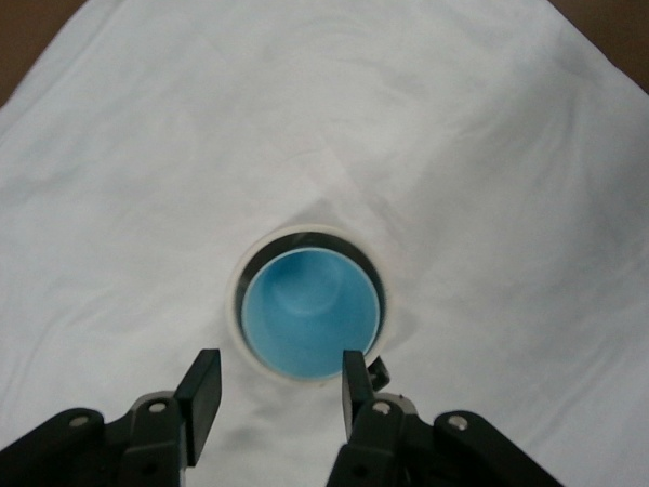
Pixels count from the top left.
Is the blue cup at pixel [312, 315] positioned less than 30 cm from the arm's fingertips? -> Yes
What three-part shift, in the hand's frame, reaches the white mug at pixel [241, 315], in cm? -> Travel 2.5 cm left, 1.1 cm up and 6.7 cm forward.
